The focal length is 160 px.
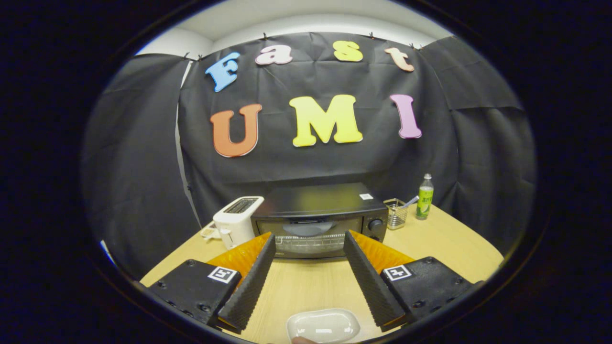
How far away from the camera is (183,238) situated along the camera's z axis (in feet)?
1.982

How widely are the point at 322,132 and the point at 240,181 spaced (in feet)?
1.636

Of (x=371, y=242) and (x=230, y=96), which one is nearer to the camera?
(x=371, y=242)

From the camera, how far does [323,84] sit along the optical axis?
71.4 cm

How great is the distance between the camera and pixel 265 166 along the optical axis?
73.7 centimetres

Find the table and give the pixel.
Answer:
[444,239]

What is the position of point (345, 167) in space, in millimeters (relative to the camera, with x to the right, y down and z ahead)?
(172, -59, 733)

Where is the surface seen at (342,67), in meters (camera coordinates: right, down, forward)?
(0.196, -0.759, 0.692)

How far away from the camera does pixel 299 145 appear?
28.98 inches

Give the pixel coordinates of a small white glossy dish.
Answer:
[323, 326]

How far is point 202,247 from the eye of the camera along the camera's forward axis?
16.34 inches

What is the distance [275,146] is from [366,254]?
71.2 cm

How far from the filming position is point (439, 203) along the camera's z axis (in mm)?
781

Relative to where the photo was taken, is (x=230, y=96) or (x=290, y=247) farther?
(x=230, y=96)

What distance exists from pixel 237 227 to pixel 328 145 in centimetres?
57.1

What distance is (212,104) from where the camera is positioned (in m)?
0.713

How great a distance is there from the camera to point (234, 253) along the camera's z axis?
0.096 m

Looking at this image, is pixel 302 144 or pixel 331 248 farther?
pixel 302 144

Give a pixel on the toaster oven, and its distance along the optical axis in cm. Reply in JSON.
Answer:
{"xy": [319, 222], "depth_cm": 32.4}

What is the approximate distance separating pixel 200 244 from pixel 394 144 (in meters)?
1.023
